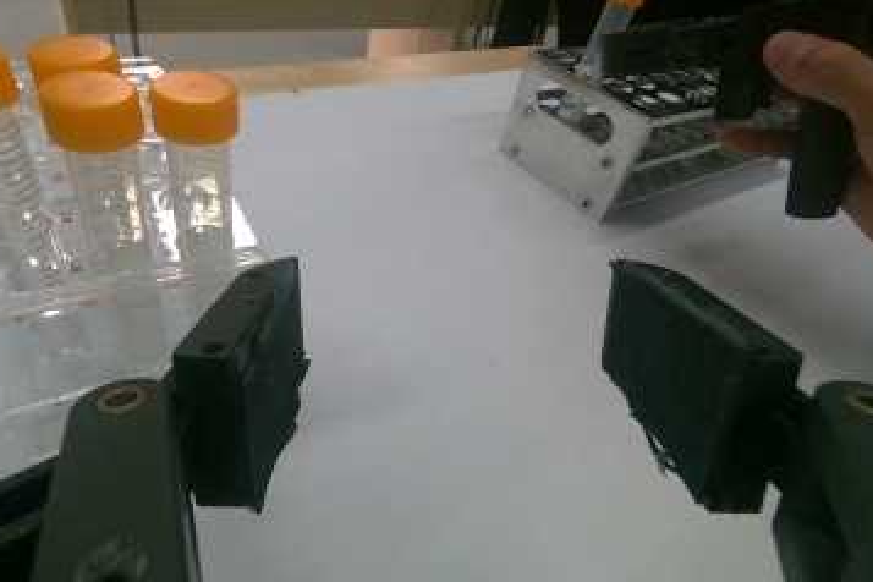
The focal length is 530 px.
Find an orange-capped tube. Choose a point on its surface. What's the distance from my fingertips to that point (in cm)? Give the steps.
Where the fingertips would meet: pixel (447, 297), depth ≈ 11.2 cm
Orange-capped tube: pixel (194, 99), depth ≈ 12.6 cm
Forward = object depth - fingertip depth = 12.6 - 11.2 = 1.4 cm
Right of the fingertips ≈ -5.9 cm
Down from the fingertips ≈ -4.7 cm
Straight-line distance = √(forward² + right² + down²) = √(1.4² + (-5.9)² + (-4.7)²) = 7.7 cm
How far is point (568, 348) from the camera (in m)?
0.256
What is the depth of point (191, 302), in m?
0.160
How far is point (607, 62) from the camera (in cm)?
30.8
